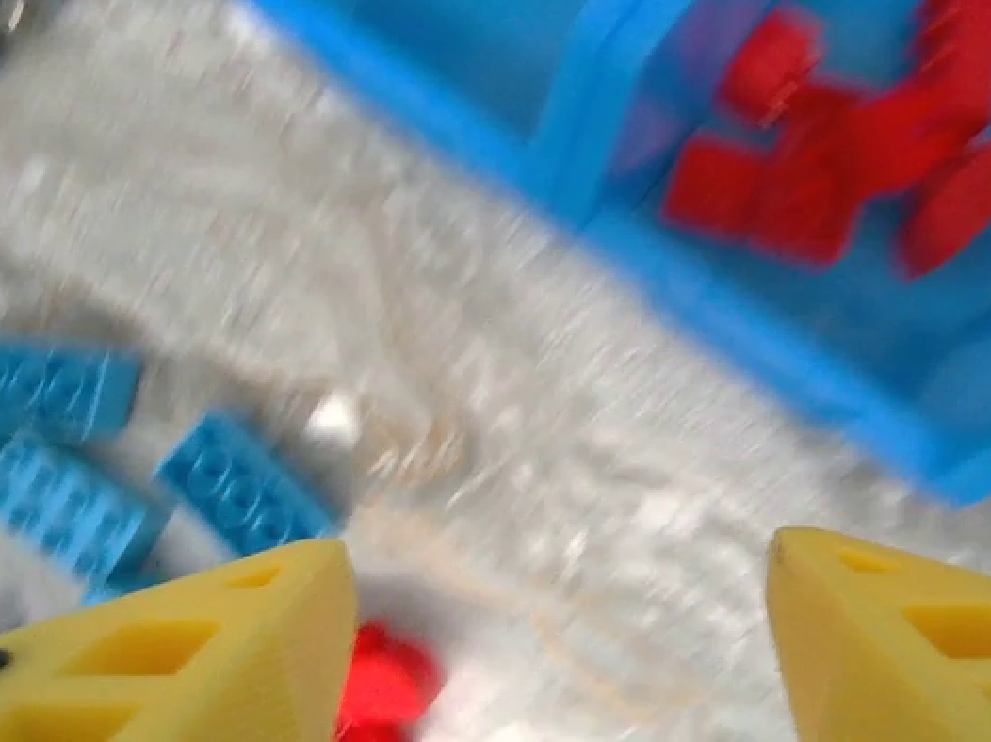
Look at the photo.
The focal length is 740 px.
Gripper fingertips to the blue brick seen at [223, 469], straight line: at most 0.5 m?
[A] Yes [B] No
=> A
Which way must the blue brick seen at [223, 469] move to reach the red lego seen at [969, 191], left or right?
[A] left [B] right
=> B
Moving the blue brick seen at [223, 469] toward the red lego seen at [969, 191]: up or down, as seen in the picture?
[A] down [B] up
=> B
